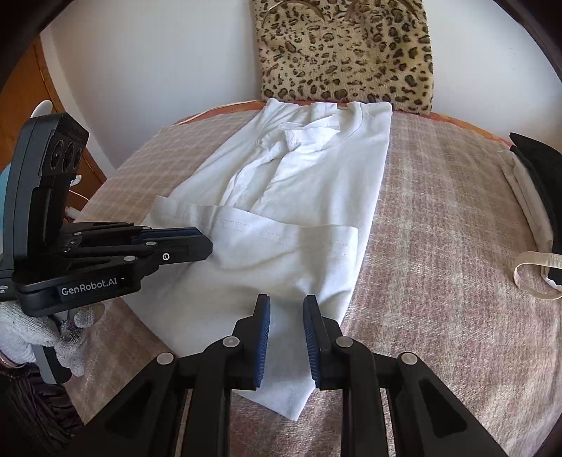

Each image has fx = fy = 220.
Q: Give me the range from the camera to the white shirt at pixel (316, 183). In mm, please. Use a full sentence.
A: Relative to the camera, the white shirt at pixel (316, 183) sits at a depth of 189 mm.
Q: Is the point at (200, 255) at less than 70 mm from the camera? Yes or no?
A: no
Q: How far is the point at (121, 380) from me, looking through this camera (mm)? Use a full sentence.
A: The point at (121, 380) lies at roughly 112 mm from the camera.
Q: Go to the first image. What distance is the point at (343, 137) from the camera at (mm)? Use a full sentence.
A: The camera sees the point at (343, 137) at a depth of 231 mm.
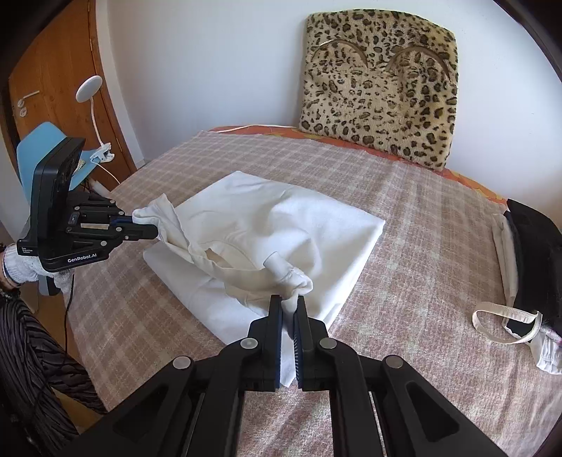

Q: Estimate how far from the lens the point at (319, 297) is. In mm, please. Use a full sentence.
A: The point at (319, 297) appears at a camera distance of 163 mm.
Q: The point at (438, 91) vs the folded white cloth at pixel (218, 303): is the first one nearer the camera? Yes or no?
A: no
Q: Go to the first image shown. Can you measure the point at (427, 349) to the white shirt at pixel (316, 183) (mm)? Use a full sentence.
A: The distance from the point at (427, 349) to the white shirt at pixel (316, 183) is 159 mm.
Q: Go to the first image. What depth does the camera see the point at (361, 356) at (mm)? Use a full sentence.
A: Judging by eye, the point at (361, 356) is 66 mm from the camera.
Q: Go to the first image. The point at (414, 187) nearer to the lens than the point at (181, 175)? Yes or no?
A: yes
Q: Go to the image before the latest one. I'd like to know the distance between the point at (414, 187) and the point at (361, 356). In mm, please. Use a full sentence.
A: From the point at (414, 187) to the point at (361, 356) it is 170 mm.
